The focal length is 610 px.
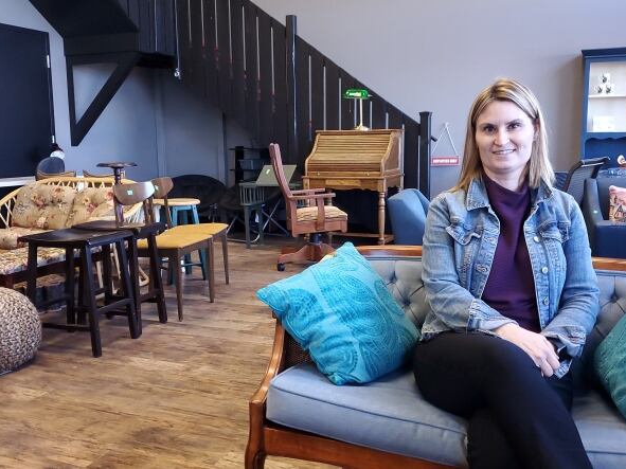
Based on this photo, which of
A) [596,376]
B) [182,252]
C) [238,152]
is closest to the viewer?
[596,376]

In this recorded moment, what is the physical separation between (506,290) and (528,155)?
41 centimetres

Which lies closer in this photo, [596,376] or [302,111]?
[596,376]

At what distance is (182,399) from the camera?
2864 millimetres

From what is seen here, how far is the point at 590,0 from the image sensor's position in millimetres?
6342

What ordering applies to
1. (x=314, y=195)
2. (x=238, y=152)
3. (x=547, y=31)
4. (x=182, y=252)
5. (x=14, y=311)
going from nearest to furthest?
(x=14, y=311) < (x=182, y=252) < (x=314, y=195) < (x=547, y=31) < (x=238, y=152)

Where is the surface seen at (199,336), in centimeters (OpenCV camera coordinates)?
(-69, 62, 379)

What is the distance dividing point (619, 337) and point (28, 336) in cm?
288

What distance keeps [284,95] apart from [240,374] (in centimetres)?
468

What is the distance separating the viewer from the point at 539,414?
130cm

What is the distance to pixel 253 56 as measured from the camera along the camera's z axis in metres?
7.29

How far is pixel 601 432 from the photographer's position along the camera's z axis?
1419 millimetres

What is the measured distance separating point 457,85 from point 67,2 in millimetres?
4635

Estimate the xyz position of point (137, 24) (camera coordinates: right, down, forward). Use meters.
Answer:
(-2.05, -2.46, 7.26)

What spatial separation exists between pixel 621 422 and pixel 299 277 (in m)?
0.94

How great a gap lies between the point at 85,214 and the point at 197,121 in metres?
4.26

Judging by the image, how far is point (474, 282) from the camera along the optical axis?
69.9 inches

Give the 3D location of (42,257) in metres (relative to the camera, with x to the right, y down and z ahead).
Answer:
(-1.67, 0.14, 3.86)

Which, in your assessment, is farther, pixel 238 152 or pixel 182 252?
pixel 238 152

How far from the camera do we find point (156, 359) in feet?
11.2

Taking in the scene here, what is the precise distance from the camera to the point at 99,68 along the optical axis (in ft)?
26.8

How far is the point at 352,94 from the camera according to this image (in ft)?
21.2

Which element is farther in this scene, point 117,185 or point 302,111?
point 302,111
